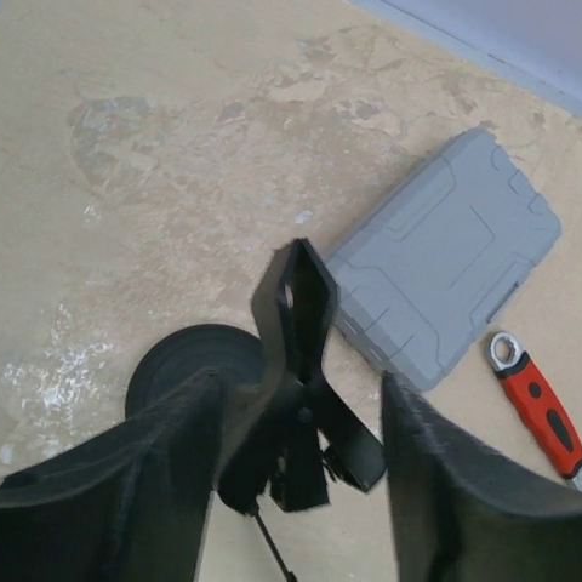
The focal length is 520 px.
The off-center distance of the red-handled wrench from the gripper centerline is 6.8 in right.
